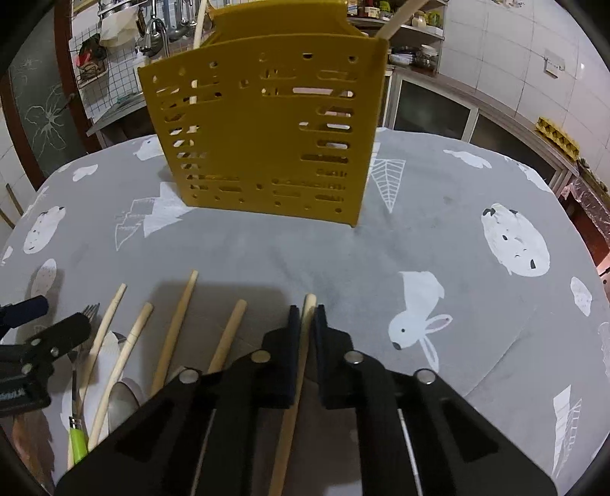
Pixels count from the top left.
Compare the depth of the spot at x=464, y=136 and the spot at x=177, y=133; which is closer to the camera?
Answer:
the spot at x=177, y=133
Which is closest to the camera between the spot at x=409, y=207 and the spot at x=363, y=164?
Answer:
the spot at x=363, y=164
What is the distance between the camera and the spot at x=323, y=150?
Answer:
around 12.9 cm
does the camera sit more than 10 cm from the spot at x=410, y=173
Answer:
yes
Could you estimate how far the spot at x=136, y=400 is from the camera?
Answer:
around 8.2 cm
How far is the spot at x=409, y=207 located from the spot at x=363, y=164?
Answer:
around 7.1 cm
